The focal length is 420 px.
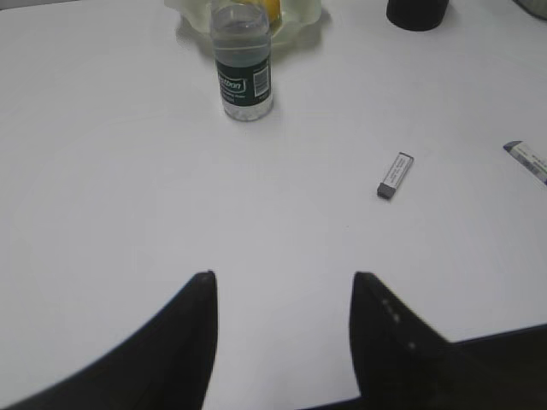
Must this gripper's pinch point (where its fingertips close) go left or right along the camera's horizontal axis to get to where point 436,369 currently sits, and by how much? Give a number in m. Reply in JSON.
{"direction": "right", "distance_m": 0.025}

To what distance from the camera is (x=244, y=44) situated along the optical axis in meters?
0.40

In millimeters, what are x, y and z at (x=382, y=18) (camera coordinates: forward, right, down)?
(589, 151, -238)

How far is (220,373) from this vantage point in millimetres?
324

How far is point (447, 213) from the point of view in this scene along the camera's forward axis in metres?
0.40

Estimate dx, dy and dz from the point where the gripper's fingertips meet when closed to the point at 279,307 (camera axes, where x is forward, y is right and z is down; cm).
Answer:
(23.3, 0.3, 6.7)

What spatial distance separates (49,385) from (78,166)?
215 millimetres

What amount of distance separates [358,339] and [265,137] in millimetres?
370

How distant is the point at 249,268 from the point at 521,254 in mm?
242

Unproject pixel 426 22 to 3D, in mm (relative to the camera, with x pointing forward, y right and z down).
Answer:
(563, 202, -222)

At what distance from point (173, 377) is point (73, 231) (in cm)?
36.3

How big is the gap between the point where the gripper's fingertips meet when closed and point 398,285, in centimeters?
26.9

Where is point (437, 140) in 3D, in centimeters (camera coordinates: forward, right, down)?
(45.8, 17.7, -5.3)

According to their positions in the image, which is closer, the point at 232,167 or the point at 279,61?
the point at 232,167

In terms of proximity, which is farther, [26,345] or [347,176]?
[347,176]

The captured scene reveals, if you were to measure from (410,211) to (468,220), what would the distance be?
0.05 m

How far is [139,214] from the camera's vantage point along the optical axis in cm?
40.8

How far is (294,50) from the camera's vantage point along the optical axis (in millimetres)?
550

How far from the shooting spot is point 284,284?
0.36 metres

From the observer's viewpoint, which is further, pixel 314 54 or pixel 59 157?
pixel 314 54

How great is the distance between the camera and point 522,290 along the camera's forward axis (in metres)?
0.36

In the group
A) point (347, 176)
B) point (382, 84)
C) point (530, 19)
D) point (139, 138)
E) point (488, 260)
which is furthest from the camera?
point (530, 19)

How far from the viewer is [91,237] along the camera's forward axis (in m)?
0.40

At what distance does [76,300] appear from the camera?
14.14 inches

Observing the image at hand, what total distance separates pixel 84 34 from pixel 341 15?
354 millimetres

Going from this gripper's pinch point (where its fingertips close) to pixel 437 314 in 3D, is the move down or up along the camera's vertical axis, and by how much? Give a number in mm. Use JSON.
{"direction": "down", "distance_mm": 71}

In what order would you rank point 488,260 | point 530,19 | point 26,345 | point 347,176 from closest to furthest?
point 26,345, point 488,260, point 347,176, point 530,19
